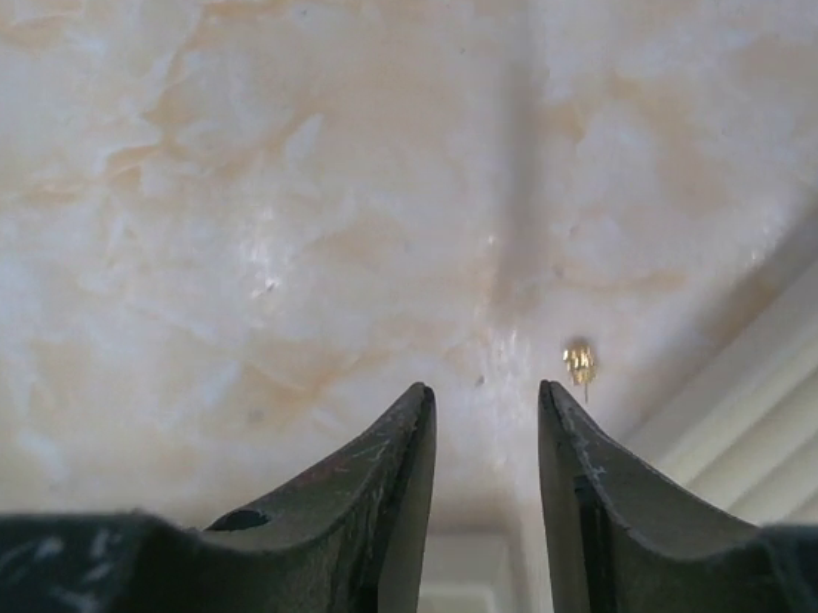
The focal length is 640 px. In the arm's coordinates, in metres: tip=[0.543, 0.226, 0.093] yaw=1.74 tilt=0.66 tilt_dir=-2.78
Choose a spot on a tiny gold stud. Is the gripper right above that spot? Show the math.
Tiny gold stud: pixel (578, 356)
Where the gripper would land: (517, 322)
Error right in the picture ≈ 0.021 m
Error up in the picture ≈ -0.011 m
Picture right, in the arm's axes = (cos(yaw), sin(yaw)) = (cos(1.74), sin(1.74)) = (-0.168, 0.986)
Picture up, in the arm's axes = (-sin(yaw), cos(yaw)) = (-0.986, -0.168)
Move = error right · picture right + error up · picture up = 0.021 · (-0.168, 0.986) + (-0.011) · (-0.986, -0.168) = (0.007, 0.023) m
Target = tip + move = (0.543, 0.226) + (0.007, 0.023) = (0.550, 0.249) m
Distance to move = √(0.007² + 0.023²) = 0.024 m
Lined up (within 0.02 m)? 0.024 ≥ 0.02, so no
